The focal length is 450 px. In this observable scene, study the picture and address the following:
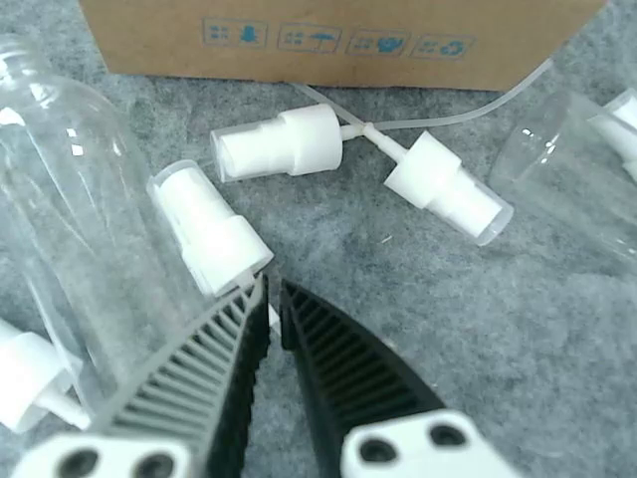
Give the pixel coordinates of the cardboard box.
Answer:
(337, 40)

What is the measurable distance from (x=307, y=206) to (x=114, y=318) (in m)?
0.07

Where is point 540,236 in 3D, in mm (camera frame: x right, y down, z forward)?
(78, -3, 157)

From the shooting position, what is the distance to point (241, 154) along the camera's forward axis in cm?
14.3

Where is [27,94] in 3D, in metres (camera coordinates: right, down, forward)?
(-0.094, -0.049, 0.145)

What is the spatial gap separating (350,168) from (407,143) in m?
0.02

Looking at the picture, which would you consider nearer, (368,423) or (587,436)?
(368,423)

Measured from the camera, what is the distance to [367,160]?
15.4 centimetres

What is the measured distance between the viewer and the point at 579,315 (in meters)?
0.15

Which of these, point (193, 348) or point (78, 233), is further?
point (78, 233)

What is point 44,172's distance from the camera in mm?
141

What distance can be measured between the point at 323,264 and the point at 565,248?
8.6 centimetres

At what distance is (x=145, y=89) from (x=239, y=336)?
3.71 inches

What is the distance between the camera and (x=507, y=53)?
148 millimetres

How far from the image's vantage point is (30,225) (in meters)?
0.14

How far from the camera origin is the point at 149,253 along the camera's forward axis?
5.54 inches

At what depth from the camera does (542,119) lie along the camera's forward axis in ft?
0.54
